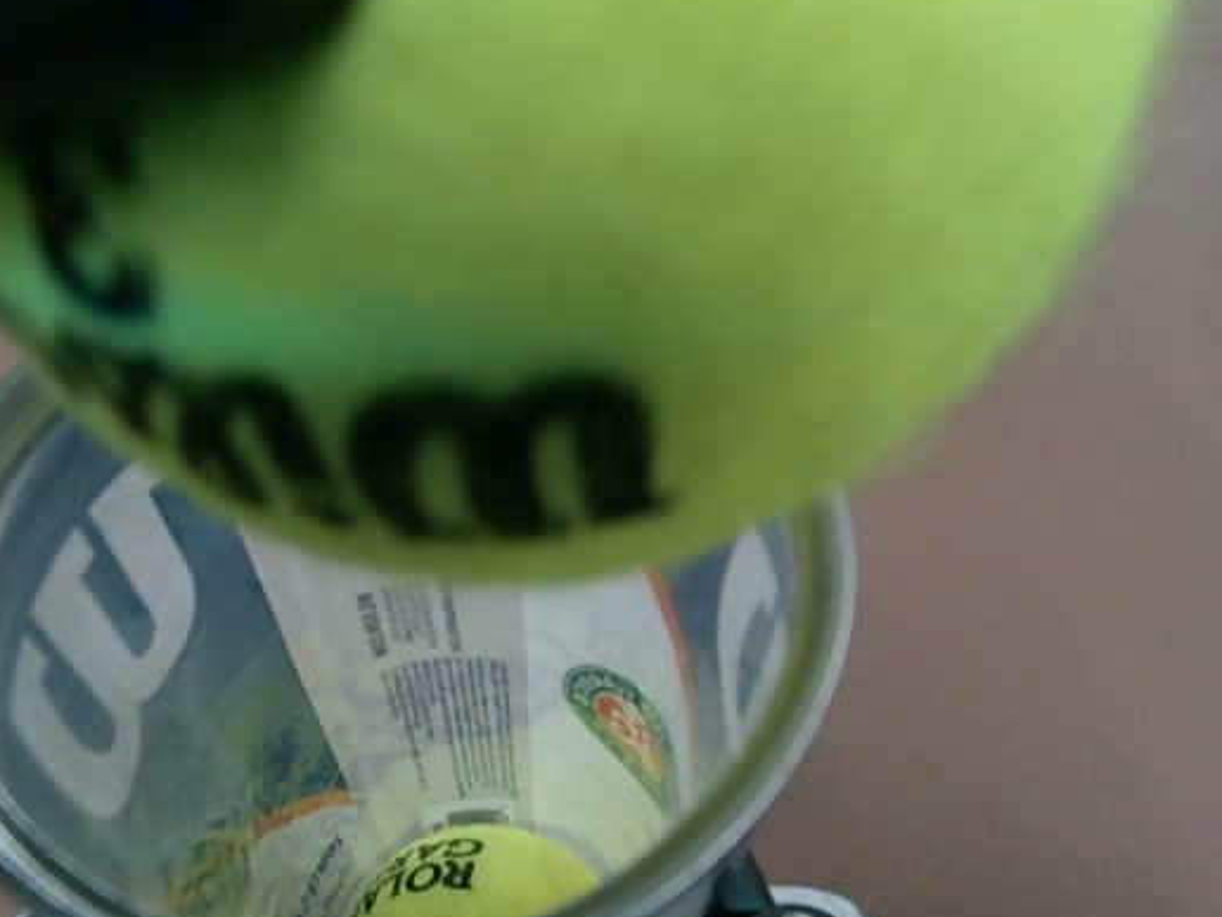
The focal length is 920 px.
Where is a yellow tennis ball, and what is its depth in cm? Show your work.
Location: (470, 882)
Edge pixels: (352, 915), (568, 853)
Span in the image = √((568 − 352)² + (915 − 853)²) = 225 px
Actual span ≈ 4.3 cm
Depth = focal length × actual span ÷ span in the image = 920 × 4.3 ÷ 225 = 17.6 cm
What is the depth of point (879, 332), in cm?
7.8
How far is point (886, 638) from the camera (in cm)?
30.7
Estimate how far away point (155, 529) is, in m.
0.13
